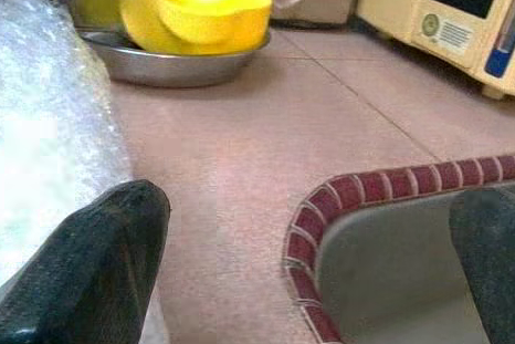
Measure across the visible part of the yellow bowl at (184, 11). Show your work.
Real size ≈ 10.0 cm
Edge pixels: (119, 8), (268, 16)
Apparent size = √((268 - 119)² + (16 - 8)²) = 149 px
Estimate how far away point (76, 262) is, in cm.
6.3
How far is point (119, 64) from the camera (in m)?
0.278
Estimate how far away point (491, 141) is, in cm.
31.9
